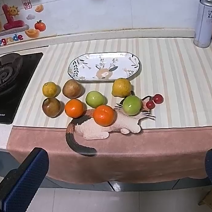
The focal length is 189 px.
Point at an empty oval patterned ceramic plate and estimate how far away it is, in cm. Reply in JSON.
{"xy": [104, 66], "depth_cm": 73.0}
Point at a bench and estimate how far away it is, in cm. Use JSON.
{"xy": [189, 77], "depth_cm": 67.4}
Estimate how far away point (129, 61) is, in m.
0.734
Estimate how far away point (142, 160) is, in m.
0.517
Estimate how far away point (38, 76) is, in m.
0.740
